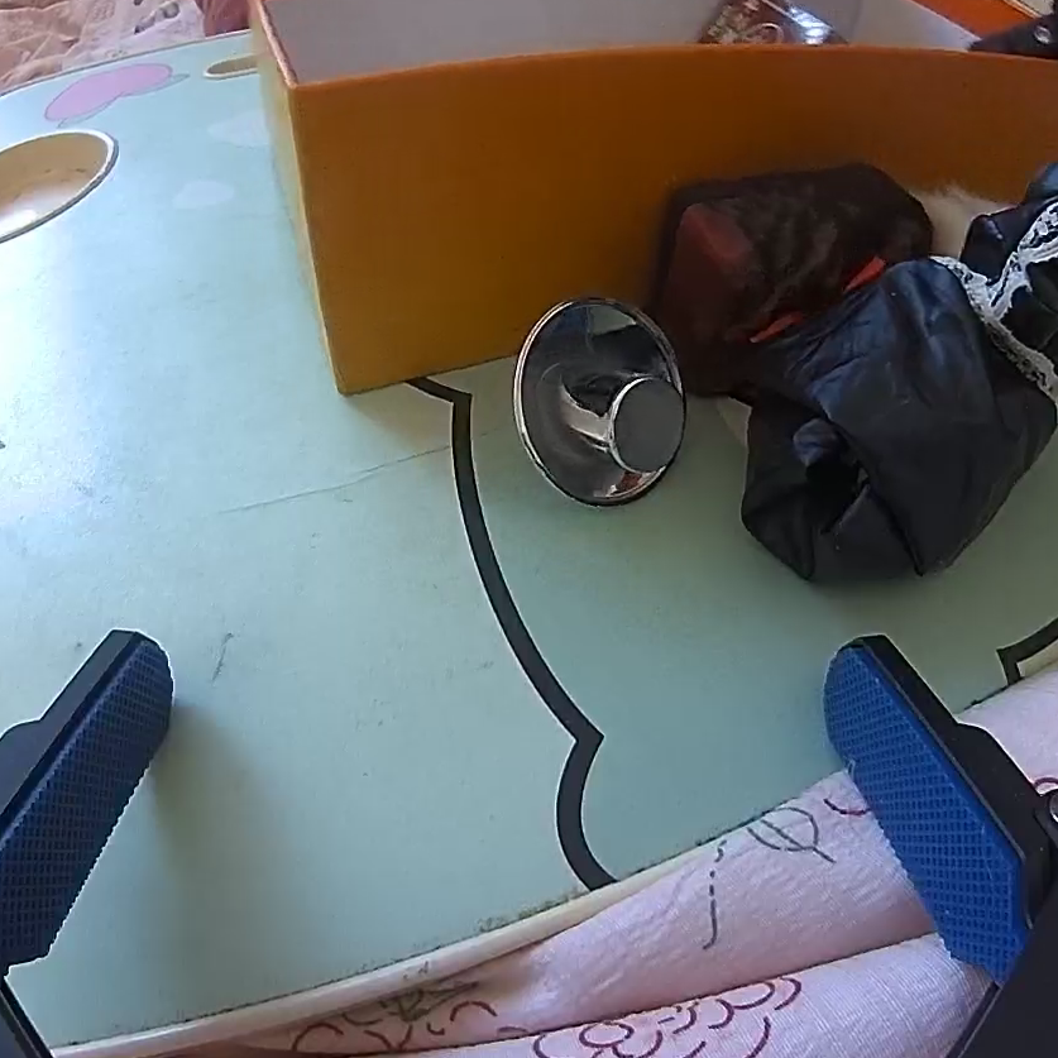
- Should a planner that only sees the left half of the picture be able to grasp the dark red pouch?
= no
- Would moving the shiny metal funnel rightward in the camera view bring it horizontally closer to the dark red pouch?
= yes
